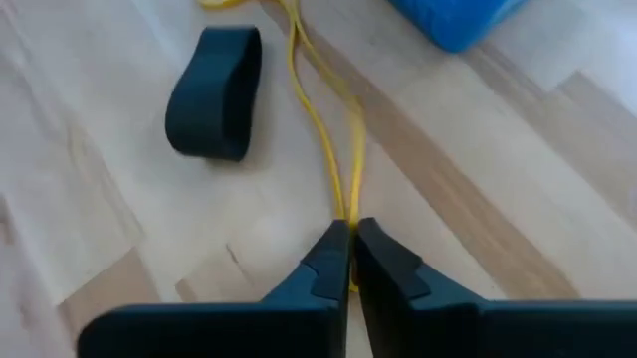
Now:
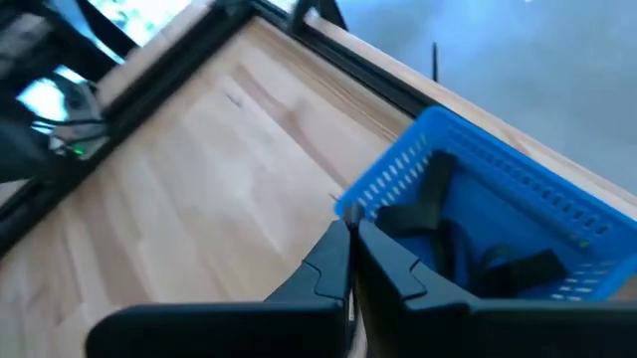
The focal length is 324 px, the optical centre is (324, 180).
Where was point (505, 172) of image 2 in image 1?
out of view
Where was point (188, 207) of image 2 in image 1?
out of view
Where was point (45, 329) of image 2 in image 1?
out of view
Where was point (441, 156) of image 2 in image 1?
out of view
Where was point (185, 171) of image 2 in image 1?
out of view
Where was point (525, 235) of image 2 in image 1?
out of view
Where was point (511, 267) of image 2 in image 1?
out of view
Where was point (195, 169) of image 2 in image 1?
out of view
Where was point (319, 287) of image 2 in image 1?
on the gripper
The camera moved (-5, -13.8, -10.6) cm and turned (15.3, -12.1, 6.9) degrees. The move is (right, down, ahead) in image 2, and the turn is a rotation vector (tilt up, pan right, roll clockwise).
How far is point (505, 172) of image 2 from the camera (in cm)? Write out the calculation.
Match in image 1: out of view, so can't triangulate
Estimated depth: about 22.7 cm
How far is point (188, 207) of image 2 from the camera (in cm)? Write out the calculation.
Match in image 1: out of view, so can't triangulate
Estimated depth: about 37.6 cm
